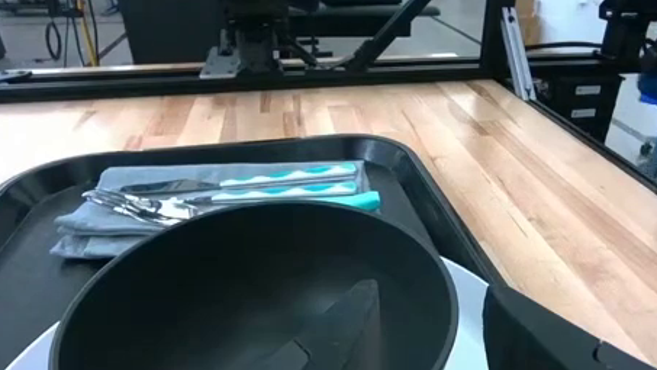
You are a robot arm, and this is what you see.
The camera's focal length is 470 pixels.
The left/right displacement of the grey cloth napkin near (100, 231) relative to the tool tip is 9 in to the left.
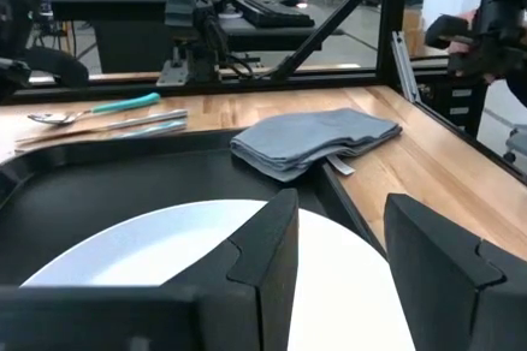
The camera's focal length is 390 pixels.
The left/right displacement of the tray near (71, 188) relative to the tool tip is 11 in to the left.
